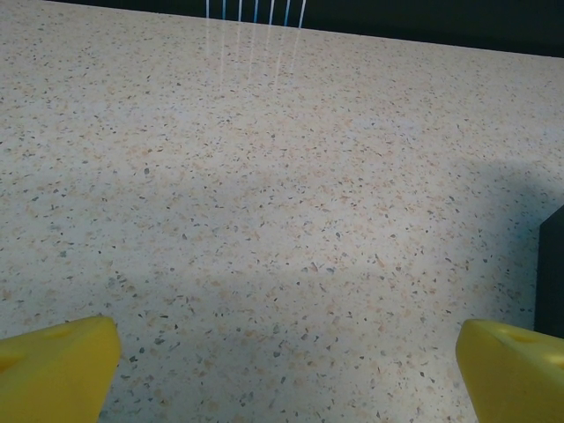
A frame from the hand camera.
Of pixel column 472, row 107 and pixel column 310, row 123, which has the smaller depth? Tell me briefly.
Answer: Pixel column 310, row 123 is closest.
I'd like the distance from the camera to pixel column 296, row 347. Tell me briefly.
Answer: The camera is 6.4 in from pixel column 296, row 347.
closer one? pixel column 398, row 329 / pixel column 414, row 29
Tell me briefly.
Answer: Pixel column 398, row 329, it seems.
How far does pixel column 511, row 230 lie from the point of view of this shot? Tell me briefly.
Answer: Depth: 9.3 in.
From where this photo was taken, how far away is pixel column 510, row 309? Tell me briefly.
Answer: Close to 7.6 in.
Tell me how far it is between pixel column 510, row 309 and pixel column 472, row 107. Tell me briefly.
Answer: It comes to 8.9 in.
